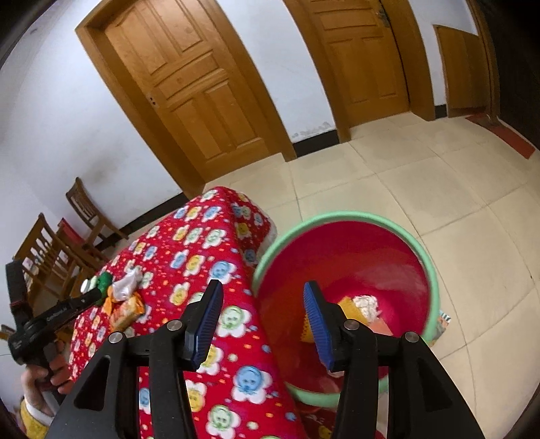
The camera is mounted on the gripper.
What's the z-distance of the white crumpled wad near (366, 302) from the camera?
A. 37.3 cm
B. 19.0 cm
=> A
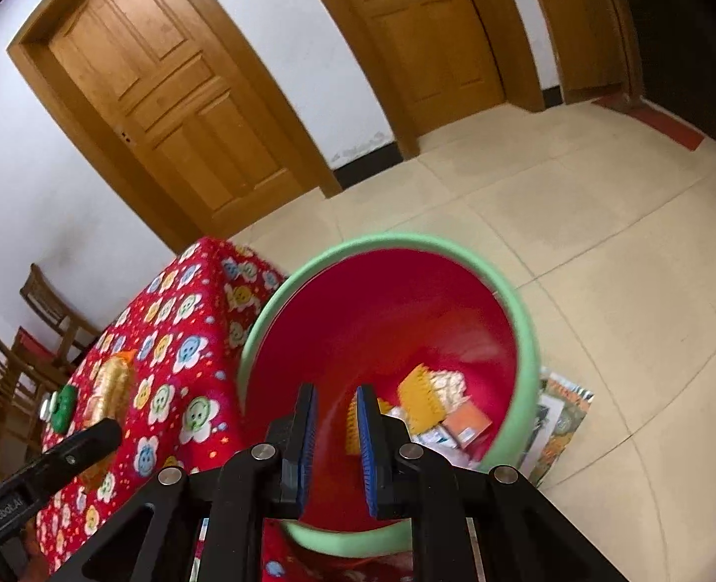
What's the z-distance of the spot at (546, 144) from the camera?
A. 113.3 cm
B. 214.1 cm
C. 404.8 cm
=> A
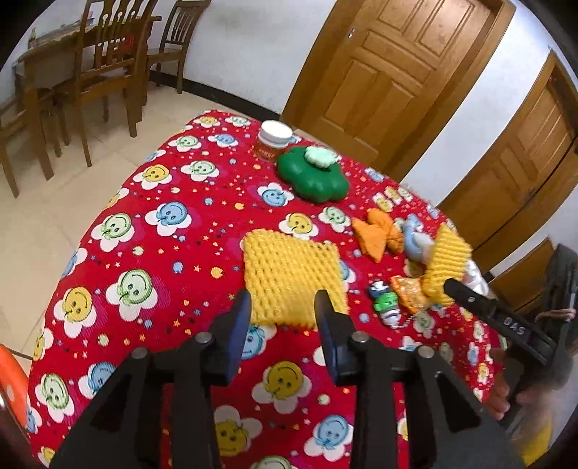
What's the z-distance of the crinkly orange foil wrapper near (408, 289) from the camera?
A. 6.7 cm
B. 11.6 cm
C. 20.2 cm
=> C
